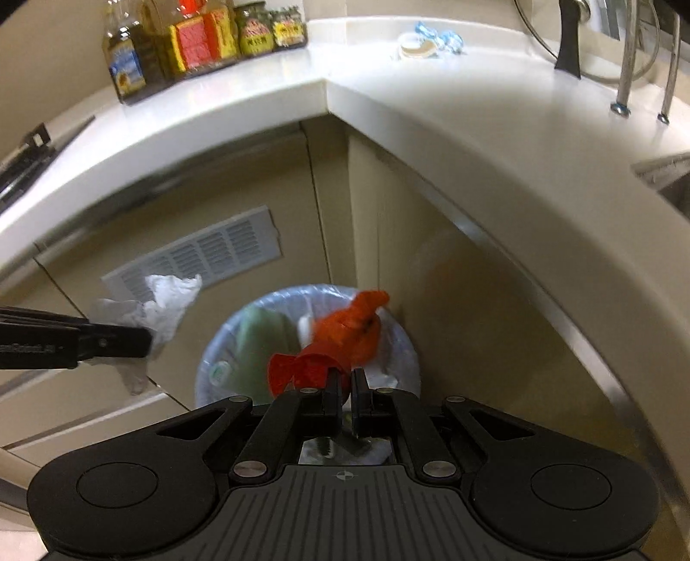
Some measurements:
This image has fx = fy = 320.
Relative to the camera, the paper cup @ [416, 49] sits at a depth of 32.6 cm.
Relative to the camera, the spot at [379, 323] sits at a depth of 33.3 cm.
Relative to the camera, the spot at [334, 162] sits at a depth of 35.3 cm.
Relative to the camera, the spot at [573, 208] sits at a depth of 10.3 cm.
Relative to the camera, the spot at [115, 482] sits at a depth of 4.3 cm.
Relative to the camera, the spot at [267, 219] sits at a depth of 37.1 cm.
